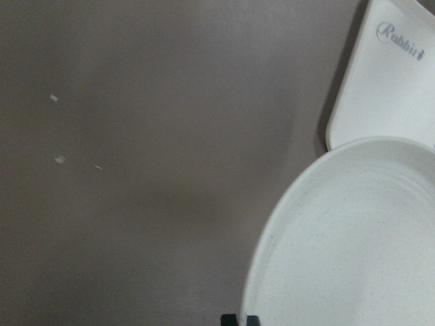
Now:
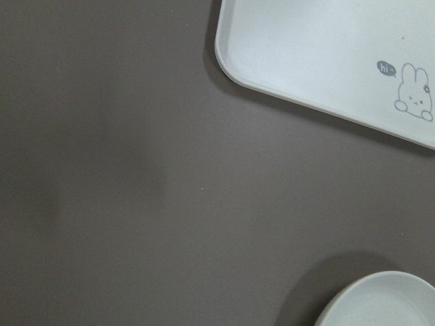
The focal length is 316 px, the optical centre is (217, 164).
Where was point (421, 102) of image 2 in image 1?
out of view
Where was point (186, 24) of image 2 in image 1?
[306, 105]
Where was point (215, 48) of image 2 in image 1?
[326, 129]
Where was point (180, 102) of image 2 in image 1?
[292, 172]
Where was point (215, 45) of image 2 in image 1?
[326, 127]
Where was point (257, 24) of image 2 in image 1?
[357, 106]
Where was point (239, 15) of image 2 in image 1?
[346, 98]
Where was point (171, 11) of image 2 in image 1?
[298, 92]
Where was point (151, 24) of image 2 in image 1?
[281, 104]
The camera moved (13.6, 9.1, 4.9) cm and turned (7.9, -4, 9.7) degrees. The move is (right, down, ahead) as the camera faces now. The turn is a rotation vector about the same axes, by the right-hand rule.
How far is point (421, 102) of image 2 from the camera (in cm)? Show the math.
Match in image 1: out of view, so can't triangulate
Depth by eye ~ 36.7 cm
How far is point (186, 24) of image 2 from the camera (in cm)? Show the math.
Match in image 1: (306, 105)
Lens distortion: small
Corrected for the turn = (306, 105) rotated by (-7.9, 4, -9.7) degrees = (321, 132)
Shift in x = 321 - 186 = 135 px
Pixels from centre = 321 - 217 = 104 px
Depth = (focal length * move right - pixels from centre * move ahead) / shift = (316 * 13.6 - 104 * 4.9) / 135 = (4297.6 - 509.6) / 135 = 3788 / 135 = 28.1 cm
